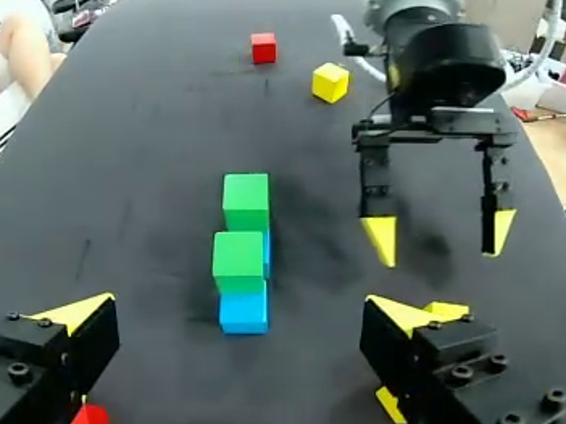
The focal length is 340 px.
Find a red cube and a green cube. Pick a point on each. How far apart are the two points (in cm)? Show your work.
Red cube: pixel (263, 41), depth ≈ 41.6 cm
Green cube: pixel (245, 192), depth ≈ 23.2 cm
Gap in the image plane ≈ 18.9 cm
Depth gap = 41.6 - 23.2 = 18.4 cm
Total distance = sqrt(gap in the image plane^2 + depth gap^2) = sqrt(18.9^2 + 18.4^2) = 26.4 cm
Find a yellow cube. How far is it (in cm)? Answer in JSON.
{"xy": [331, 79], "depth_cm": 35.0}
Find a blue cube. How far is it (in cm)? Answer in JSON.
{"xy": [242, 310], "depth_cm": 20.6}
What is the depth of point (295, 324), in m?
0.23
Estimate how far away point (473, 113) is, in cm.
20.6
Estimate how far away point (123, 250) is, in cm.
27.6
